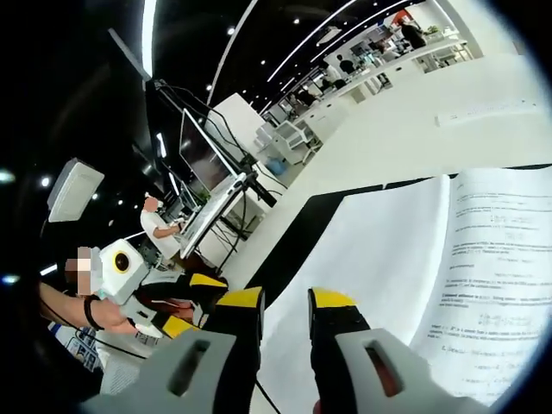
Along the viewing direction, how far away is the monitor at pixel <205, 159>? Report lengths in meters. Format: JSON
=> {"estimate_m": 0.492}
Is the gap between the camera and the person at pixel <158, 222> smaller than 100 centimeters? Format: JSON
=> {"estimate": false}
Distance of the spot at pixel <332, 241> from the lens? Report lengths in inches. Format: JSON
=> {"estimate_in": 9.5}
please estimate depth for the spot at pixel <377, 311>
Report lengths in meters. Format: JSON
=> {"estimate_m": 0.123}
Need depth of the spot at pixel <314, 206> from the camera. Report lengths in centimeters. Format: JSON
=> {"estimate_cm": 35.8}
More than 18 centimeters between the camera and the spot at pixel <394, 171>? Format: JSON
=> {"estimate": true}
